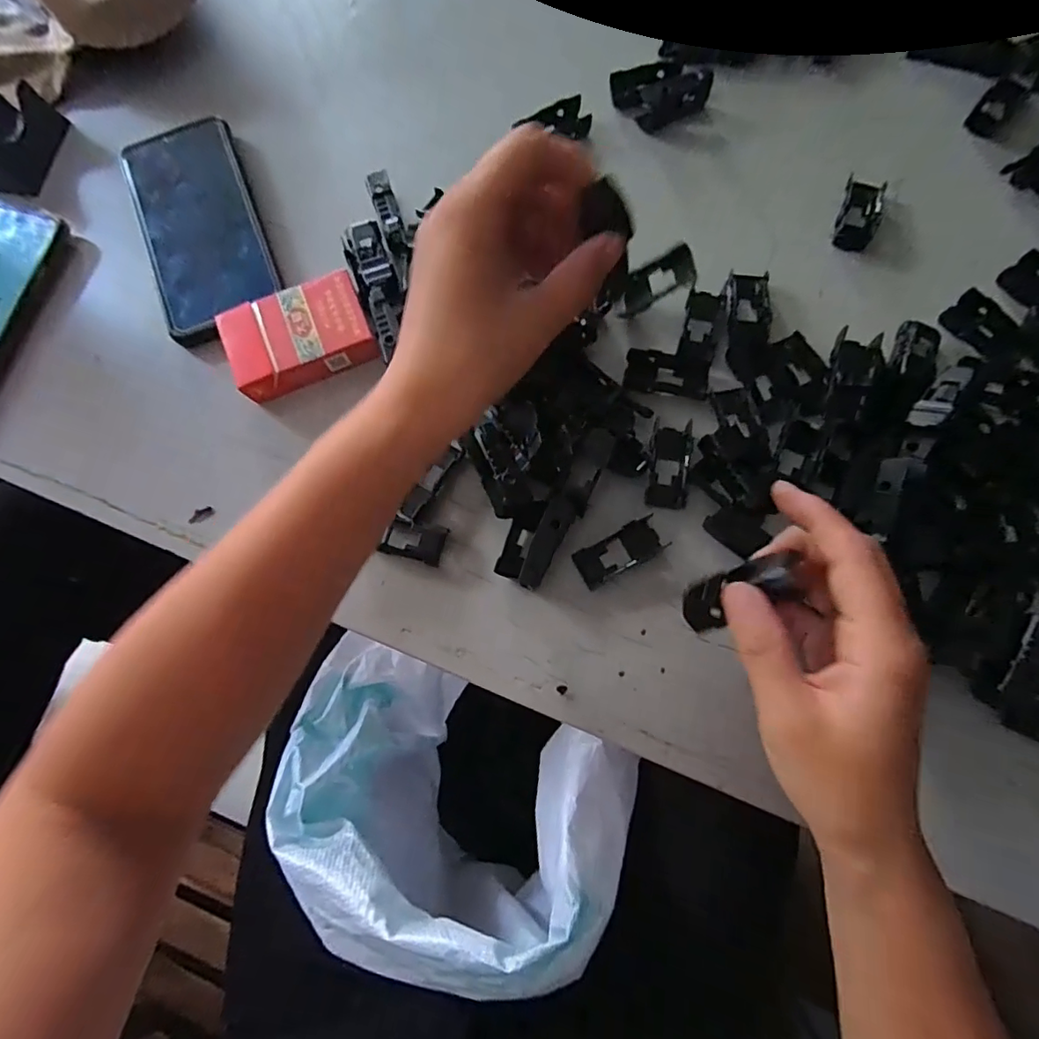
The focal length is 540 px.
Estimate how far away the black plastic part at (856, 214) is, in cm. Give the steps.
Edges: (869, 183), (848, 252)
True span ~ 4.9 cm
Span in pixels = sqrt((869 - 848)**2 + (252 - 183)**2) = 72 px
Distance from the camera = focal length * true span / span in pixels = 540 * 4.9 / 72 = 36.8 cm
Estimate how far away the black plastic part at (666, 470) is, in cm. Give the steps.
Edges: (674, 428), (664, 509)
True span ~ 4.9 cm
Span in pixels = sqrt((674 - 664)**2 + (509 - 428)**2) = 82 px
Distance from the camera = focal length * true span / span in pixels = 540 * 4.9 / 82 = 32.3 cm
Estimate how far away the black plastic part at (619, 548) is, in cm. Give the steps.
Edges: (579, 573), (656, 531)
True span ~ 5.2 cm
Span in pixels = sqrt((656 - 579)**2 + (573 - 531)**2) = 88 px
Distance from the camera = focal length * true span / span in pixels = 540 * 5.2 / 88 = 31.9 cm
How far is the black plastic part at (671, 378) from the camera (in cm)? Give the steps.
Edges: (625, 369), (708, 379)
True span ~ 5.3 cm
Span in pixels = sqrt((708 - 625)**2 + (379 - 369)**2) = 84 px
Distance from the camera = focal length * true span / span in pixels = 540 * 5.3 / 84 = 34.1 cm
